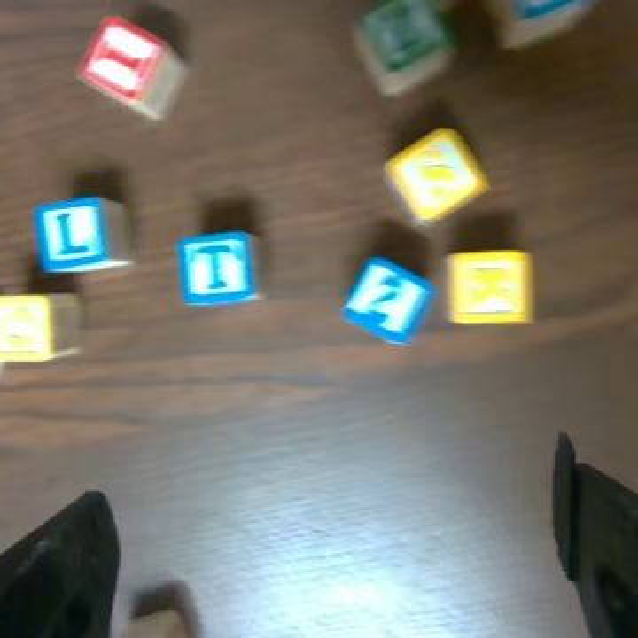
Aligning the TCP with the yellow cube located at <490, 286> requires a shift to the right.
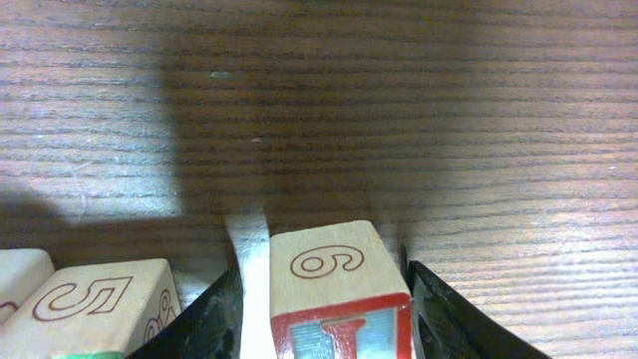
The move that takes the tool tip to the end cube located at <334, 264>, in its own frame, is 0.005 meters right, 0.019 meters up and 0.009 meters back.
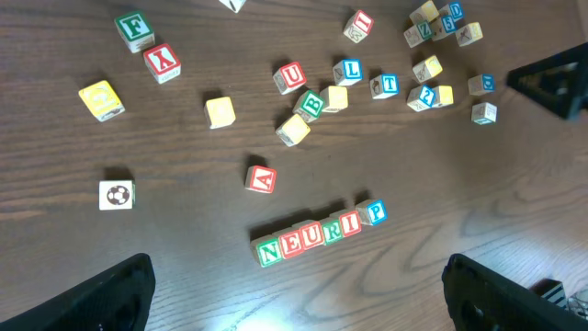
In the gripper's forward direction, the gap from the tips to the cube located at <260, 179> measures 0.260 meters.
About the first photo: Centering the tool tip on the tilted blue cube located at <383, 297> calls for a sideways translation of 0.026 meters right.
